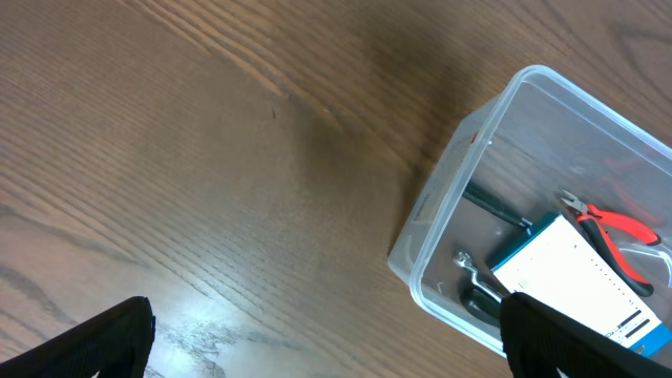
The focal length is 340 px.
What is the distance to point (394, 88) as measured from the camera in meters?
0.32

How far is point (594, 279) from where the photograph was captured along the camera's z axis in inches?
11.50

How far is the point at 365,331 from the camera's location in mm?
304

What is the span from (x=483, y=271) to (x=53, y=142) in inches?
15.47

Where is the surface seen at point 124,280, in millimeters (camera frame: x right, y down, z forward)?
(-177, 75, 278)

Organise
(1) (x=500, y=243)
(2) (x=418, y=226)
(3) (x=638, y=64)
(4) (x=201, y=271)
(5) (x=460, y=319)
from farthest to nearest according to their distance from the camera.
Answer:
(3) (x=638, y=64) → (1) (x=500, y=243) → (4) (x=201, y=271) → (2) (x=418, y=226) → (5) (x=460, y=319)

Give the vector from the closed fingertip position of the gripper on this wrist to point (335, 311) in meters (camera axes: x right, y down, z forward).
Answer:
(-0.002, 0.074, 0.206)

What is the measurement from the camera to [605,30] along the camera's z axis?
361mm

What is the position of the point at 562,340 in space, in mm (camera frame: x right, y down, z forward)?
(47, 32, 71)

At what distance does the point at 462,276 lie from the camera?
0.32 metres

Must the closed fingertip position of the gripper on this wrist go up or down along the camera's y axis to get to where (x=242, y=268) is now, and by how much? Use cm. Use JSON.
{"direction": "down", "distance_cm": 3.4}

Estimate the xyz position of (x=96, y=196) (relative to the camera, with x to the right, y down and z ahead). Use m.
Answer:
(-0.201, 0.006, 0.279)

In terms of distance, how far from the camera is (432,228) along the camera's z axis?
0.21 meters

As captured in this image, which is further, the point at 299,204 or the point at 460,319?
the point at 299,204

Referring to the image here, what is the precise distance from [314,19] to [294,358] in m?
0.31

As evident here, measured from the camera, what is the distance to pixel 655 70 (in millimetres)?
367

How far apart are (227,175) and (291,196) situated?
5.8 cm

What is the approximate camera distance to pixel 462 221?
32.3cm

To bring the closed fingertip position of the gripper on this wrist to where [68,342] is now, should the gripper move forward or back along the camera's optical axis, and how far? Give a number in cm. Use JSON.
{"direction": "back", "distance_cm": 2.8}

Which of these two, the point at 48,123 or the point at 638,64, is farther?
the point at 638,64

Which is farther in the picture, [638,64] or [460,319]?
[638,64]

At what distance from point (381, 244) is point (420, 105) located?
0.14 meters

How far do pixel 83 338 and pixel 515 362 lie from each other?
10.2 centimetres

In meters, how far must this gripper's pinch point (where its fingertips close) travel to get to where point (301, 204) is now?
0.21

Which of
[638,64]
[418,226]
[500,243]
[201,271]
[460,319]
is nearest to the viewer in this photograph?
[460,319]

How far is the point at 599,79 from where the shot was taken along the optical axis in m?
0.36

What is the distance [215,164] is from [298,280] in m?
0.12
